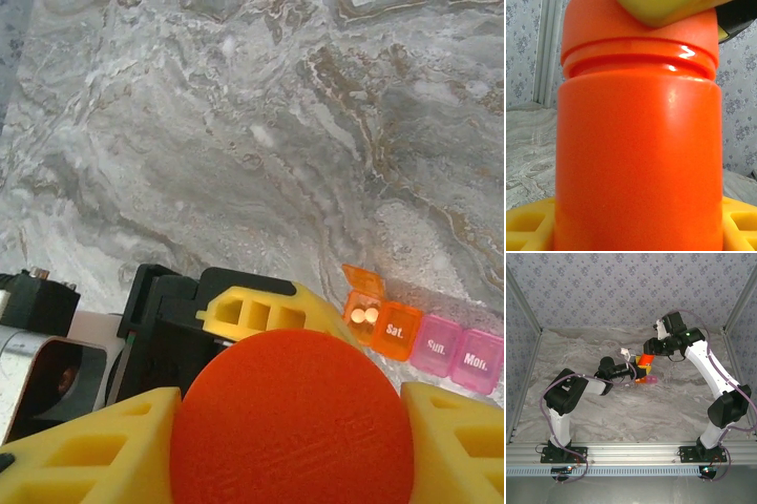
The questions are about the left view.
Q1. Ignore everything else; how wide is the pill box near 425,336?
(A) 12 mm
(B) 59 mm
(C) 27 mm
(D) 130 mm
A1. (C) 27 mm

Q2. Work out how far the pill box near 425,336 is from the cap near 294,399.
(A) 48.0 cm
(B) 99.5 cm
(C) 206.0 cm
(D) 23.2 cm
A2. (D) 23.2 cm

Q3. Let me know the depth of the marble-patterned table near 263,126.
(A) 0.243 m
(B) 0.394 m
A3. (B) 0.394 m

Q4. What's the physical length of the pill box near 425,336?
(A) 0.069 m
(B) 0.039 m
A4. (B) 0.039 m

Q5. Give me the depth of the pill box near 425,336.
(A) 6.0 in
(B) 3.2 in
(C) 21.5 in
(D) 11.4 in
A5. (D) 11.4 in

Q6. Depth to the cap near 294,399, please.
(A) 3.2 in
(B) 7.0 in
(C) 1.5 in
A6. (A) 3.2 in

